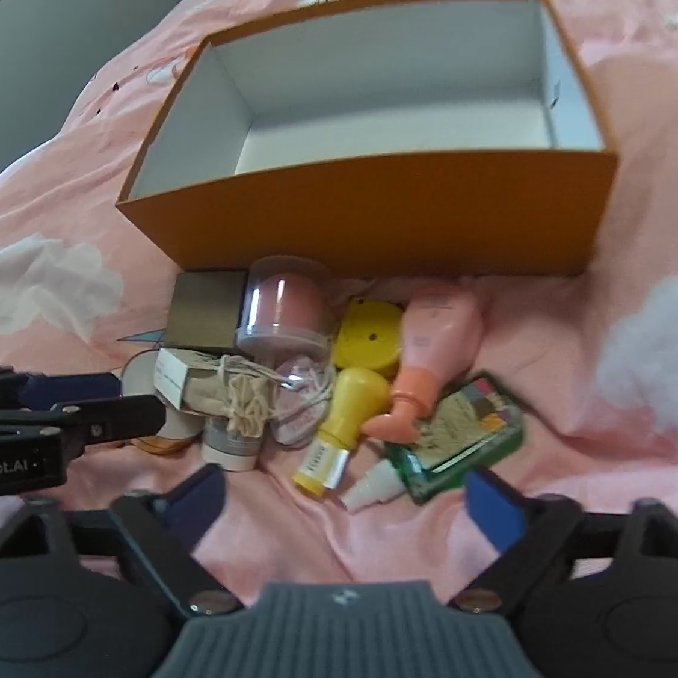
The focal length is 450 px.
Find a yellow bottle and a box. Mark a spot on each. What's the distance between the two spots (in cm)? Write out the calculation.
Yellow bottle: at (361, 392), depth ≈ 27.2 cm
Box: at (428, 129), depth ≈ 35.0 cm
Difference across the image ≈ 22.9 cm
Depth difference = 35.0 - 27.2 = 7.8 cm
Straight-line distance = √(difference across the image² + depth difference²) = √(22.9² + 7.8²) = 24.2 cm
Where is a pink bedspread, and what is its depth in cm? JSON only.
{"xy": [672, 373], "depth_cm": 19.6}
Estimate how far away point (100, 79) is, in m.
0.61
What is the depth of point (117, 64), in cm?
60.9
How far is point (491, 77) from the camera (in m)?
0.34
